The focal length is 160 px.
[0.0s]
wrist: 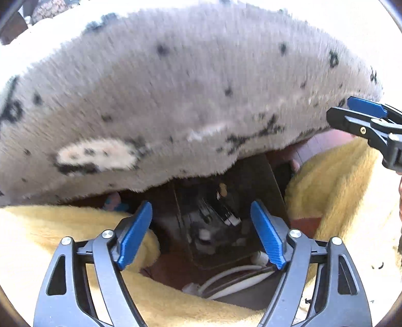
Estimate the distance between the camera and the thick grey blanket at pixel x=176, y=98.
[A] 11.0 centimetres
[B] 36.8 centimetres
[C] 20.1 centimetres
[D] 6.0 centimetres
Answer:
[A] 11.0 centimetres
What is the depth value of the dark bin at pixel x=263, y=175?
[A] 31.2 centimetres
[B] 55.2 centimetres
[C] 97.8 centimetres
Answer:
[A] 31.2 centimetres
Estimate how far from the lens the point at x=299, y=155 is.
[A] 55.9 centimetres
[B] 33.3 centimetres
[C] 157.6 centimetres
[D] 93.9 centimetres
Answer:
[A] 55.9 centimetres
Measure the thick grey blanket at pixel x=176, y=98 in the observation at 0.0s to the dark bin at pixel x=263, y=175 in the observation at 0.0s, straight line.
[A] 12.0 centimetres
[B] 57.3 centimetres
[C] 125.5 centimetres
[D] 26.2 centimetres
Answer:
[D] 26.2 centimetres
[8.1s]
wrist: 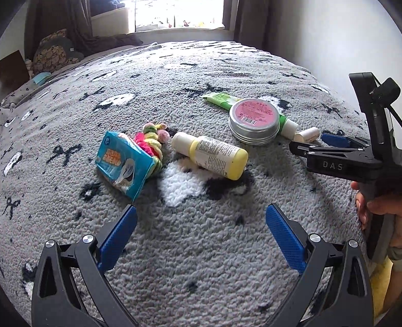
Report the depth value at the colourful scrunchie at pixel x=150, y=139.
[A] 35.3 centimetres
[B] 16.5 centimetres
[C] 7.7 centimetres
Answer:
[B] 16.5 centimetres
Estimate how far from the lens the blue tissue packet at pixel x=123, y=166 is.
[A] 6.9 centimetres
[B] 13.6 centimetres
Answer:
[B] 13.6 centimetres
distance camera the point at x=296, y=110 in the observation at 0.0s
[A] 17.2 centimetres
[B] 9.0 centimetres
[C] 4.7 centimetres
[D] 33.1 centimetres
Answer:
[A] 17.2 centimetres
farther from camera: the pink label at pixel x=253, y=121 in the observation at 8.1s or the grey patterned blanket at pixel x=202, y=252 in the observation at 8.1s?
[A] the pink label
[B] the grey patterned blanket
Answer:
[A] the pink label
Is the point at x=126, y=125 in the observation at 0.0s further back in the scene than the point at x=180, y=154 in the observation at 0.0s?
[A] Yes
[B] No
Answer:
[B] No
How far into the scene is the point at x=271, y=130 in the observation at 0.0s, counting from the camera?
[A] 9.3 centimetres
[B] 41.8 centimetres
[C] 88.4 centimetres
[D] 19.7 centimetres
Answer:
[D] 19.7 centimetres
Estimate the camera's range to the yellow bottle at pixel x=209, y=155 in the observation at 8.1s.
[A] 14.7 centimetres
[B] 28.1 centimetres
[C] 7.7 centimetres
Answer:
[A] 14.7 centimetres
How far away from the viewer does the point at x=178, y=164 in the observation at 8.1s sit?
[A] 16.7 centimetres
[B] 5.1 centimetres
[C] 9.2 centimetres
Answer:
[A] 16.7 centimetres
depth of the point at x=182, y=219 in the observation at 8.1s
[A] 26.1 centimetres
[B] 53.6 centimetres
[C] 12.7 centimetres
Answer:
[C] 12.7 centimetres
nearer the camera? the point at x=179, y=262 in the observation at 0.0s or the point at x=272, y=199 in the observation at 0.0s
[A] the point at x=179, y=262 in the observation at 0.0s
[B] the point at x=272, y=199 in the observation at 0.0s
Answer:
[B] the point at x=272, y=199 in the observation at 0.0s
